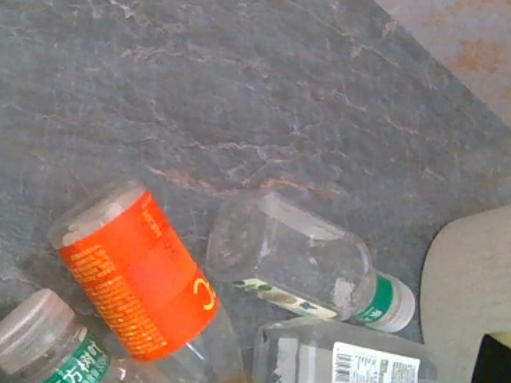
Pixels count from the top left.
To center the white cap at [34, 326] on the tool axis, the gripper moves 7.8 cm left and 10.6 cm down.
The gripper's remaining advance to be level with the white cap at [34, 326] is 12.2 cm.
